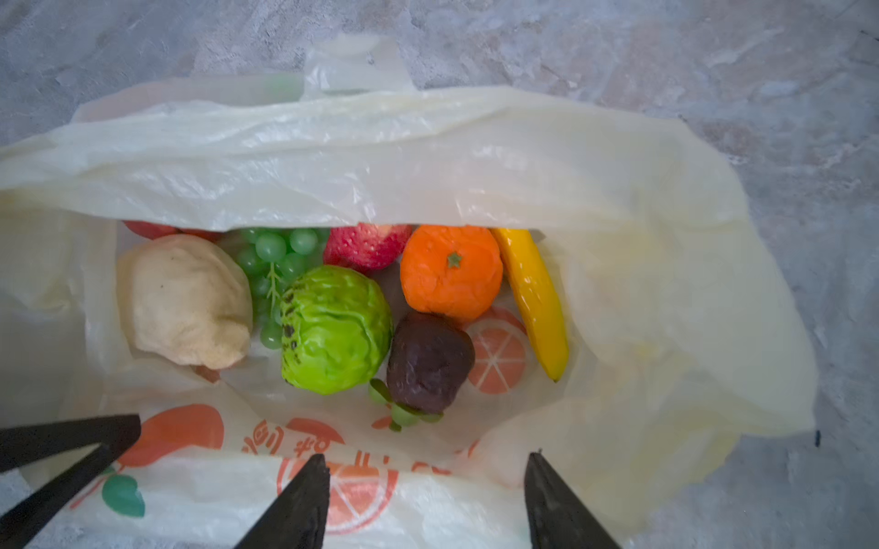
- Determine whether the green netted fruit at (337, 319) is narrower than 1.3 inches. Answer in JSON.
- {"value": false}
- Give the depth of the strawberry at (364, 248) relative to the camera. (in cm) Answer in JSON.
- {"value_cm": 20.0}
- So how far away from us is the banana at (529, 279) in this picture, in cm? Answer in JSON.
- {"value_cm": 19.9}
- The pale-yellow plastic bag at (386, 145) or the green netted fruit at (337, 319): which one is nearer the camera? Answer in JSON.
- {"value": "pale-yellow plastic bag"}
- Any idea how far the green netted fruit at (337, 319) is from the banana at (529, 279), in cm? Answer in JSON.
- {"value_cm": 12.1}
